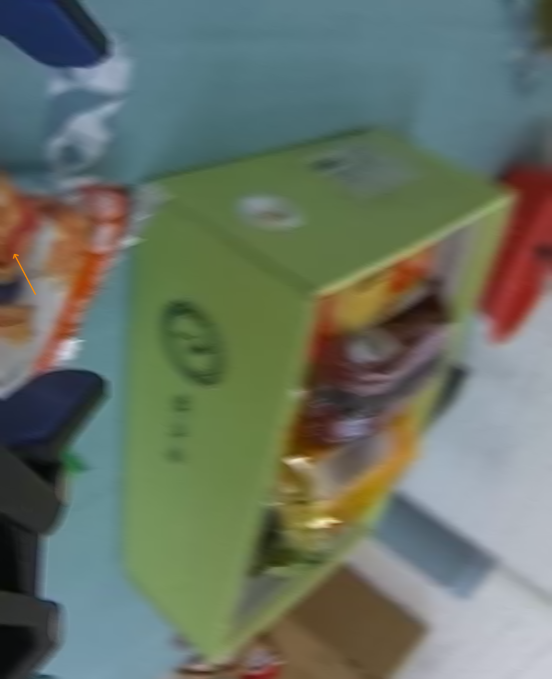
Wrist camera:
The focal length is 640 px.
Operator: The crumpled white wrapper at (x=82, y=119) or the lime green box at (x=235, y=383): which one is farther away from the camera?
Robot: The lime green box
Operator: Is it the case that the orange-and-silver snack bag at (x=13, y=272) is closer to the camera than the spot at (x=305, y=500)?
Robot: Yep
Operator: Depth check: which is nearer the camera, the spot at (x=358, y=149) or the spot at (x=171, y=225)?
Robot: The spot at (x=171, y=225)
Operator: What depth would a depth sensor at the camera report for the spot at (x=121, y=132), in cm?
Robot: ~21.4 cm
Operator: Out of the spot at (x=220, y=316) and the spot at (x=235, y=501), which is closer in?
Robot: The spot at (x=220, y=316)
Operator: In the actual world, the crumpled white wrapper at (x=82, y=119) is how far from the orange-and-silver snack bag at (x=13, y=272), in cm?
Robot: ~7.0 cm
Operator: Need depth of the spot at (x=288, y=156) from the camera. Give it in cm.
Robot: ~28.0 cm
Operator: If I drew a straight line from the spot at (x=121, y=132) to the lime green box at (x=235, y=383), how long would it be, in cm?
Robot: ~10.0 cm
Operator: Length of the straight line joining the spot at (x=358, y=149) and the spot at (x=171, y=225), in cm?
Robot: ~12.2 cm
